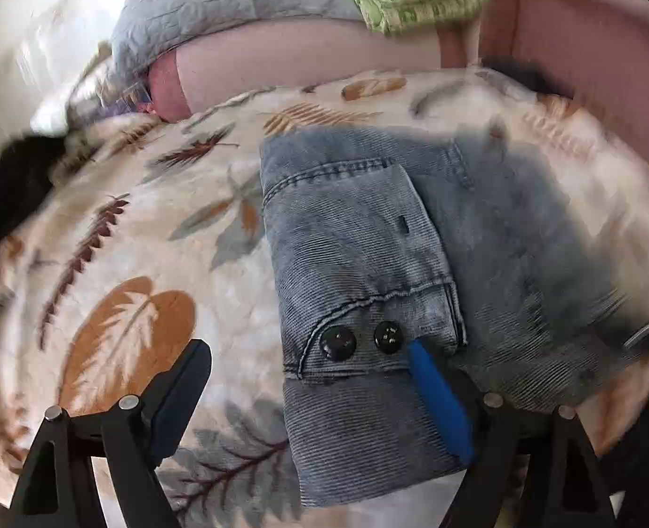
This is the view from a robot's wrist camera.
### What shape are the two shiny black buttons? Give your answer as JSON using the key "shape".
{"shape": "round"}

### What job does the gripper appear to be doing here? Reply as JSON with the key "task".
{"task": "folding or handling a garment on a blanket"}

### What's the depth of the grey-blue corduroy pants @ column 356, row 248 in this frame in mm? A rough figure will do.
137 millimetres

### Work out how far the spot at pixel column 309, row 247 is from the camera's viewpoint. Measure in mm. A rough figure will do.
141 millimetres

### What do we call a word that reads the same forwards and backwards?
A word that reads the same in both directions is called a palindrome.

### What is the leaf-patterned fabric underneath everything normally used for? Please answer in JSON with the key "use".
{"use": "covering a bed or sofa and keeping people warm"}

